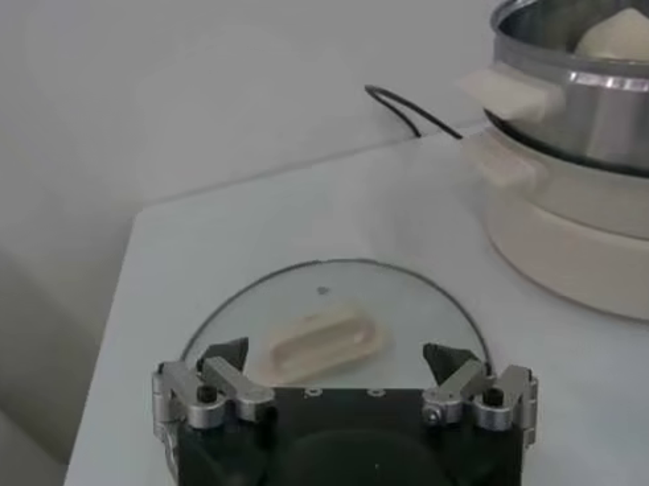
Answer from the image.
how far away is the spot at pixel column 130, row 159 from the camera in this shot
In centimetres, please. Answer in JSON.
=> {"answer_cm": 61.7}
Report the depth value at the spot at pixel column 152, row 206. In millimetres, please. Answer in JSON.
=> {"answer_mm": 663}
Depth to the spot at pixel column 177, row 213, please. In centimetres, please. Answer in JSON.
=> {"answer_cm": 63.7}
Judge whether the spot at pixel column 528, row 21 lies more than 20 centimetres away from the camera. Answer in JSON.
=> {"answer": true}
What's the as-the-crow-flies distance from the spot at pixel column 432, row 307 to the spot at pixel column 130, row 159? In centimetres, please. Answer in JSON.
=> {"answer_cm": 46.8}
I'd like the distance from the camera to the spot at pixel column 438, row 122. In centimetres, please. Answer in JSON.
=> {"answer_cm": 56.5}
